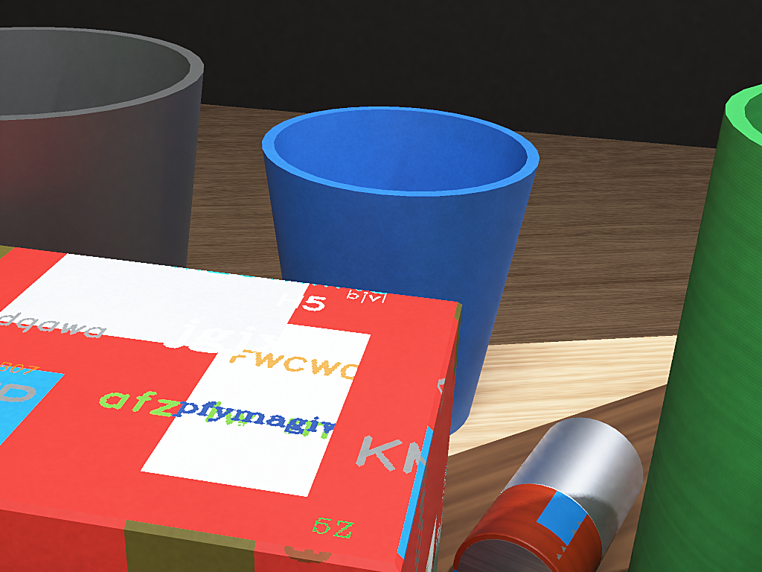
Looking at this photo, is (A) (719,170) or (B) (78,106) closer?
(A) (719,170)

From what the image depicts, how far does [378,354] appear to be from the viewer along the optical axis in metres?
0.15

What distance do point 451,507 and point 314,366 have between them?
109 millimetres

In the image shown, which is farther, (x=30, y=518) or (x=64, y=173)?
(x=64, y=173)

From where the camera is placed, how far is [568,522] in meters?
0.20

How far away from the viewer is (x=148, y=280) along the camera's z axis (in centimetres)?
16.8

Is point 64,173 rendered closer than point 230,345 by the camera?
No

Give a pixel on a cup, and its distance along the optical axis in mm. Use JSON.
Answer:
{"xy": [400, 224], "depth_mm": 223}

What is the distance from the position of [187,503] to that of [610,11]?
3.00 meters

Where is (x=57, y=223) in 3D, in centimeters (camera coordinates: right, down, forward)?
(-6.4, -1.2, 19.2)

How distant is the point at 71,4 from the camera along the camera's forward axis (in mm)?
3126

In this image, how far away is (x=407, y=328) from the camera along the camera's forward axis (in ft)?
0.52

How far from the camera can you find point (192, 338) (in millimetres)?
151

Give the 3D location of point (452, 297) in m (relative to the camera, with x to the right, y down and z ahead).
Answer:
(0.017, 0.003, 0.238)

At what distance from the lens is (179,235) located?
0.22 meters

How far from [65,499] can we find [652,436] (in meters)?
0.20

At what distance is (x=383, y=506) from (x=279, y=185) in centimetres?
13.1

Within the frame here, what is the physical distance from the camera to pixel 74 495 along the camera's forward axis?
4.57 inches
